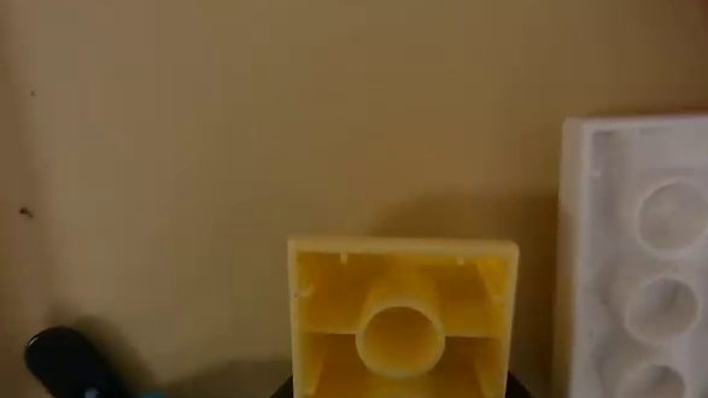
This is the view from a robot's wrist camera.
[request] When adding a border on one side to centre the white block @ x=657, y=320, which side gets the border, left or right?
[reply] right
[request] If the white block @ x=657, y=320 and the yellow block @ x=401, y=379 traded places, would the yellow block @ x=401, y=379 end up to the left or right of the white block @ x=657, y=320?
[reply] right
